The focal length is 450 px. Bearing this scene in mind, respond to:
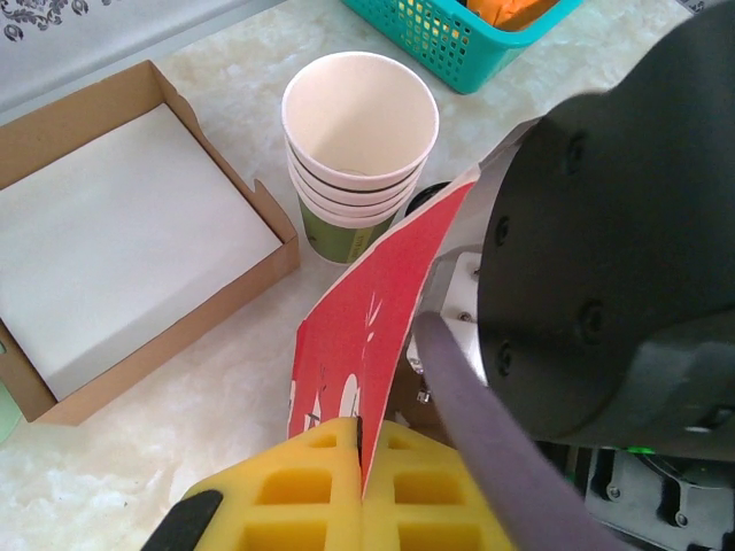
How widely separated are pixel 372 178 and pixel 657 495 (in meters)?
0.179

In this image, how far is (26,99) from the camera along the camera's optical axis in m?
0.433

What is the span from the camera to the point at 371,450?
0.072 metres

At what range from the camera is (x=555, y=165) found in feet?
0.248

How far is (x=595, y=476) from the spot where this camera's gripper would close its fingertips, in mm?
98

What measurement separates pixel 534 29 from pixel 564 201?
0.359 m

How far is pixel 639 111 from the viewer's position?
5.6cm

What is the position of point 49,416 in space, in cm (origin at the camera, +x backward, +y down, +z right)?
(-27.9, 8.6, -19.4)

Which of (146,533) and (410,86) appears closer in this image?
(410,86)

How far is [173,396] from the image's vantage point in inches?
13.22

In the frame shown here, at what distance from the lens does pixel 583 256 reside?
0.065 metres

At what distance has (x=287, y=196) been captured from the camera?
0.404m

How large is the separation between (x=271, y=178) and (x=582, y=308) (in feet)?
1.234

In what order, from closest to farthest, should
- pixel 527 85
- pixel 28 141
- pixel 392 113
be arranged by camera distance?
pixel 392 113 → pixel 28 141 → pixel 527 85

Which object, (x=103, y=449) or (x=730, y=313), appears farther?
(x=103, y=449)

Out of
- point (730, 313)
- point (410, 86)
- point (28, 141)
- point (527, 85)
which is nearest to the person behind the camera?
point (730, 313)

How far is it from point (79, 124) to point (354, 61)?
0.836 ft

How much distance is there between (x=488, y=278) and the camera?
98mm

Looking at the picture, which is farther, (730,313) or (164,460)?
(164,460)

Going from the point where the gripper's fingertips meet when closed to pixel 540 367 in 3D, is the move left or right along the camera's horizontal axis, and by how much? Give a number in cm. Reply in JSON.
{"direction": "right", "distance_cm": 2.8}

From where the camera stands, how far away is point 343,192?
25.1 centimetres

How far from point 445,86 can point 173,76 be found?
10.72 inches

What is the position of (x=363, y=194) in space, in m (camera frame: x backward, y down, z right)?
(-0.253, -0.047, 0.002)

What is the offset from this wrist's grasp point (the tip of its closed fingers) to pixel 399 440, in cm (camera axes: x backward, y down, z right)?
(1.2, -0.5, 0.6)

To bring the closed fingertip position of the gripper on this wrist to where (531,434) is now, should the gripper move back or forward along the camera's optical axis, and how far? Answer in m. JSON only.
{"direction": "back", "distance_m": 0.020}

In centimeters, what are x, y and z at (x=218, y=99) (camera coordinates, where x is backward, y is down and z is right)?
(-43.5, -17.4, -13.7)
